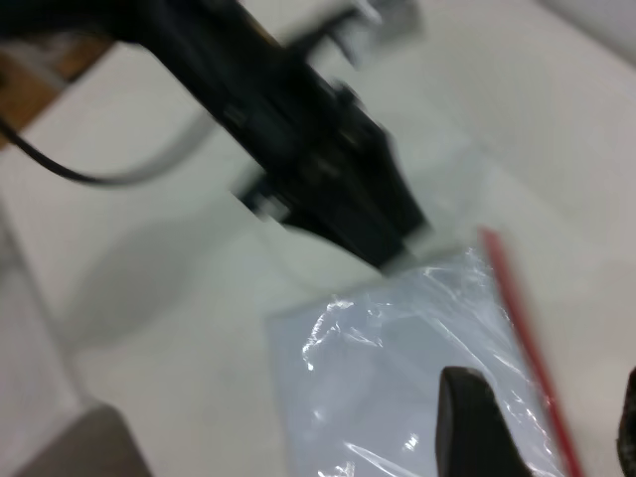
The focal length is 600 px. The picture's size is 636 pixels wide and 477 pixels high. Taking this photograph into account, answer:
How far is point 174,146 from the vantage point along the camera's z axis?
28.28 inches

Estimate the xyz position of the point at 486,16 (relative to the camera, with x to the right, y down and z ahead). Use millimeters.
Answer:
(174, -228, 611)

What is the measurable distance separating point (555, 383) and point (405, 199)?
21.9 cm

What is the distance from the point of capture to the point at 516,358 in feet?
1.615

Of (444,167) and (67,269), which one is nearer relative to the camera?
(444,167)

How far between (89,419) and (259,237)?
261mm

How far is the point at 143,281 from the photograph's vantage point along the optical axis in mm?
670

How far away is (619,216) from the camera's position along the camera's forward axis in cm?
49.8

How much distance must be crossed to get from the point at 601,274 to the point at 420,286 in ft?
0.476

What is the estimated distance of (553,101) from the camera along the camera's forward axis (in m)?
0.553

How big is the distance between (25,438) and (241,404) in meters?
0.266

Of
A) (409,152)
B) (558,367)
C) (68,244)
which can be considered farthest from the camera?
(68,244)

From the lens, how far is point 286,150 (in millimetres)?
345

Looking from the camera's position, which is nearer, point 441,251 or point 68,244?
point 441,251

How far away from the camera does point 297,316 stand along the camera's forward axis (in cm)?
57.9

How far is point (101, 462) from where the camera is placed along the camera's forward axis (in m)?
0.615

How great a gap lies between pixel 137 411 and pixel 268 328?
0.164 metres

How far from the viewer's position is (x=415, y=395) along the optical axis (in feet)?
1.685

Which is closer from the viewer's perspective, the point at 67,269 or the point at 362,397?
the point at 362,397

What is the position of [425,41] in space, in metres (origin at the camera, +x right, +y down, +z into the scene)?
(0.117, -0.210, 0.629)

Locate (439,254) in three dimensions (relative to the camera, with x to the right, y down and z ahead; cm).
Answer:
(11.4, 1.0, 54.4)

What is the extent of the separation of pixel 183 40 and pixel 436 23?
0.378 m

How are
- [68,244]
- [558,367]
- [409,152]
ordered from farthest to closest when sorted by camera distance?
1. [68,244]
2. [409,152]
3. [558,367]
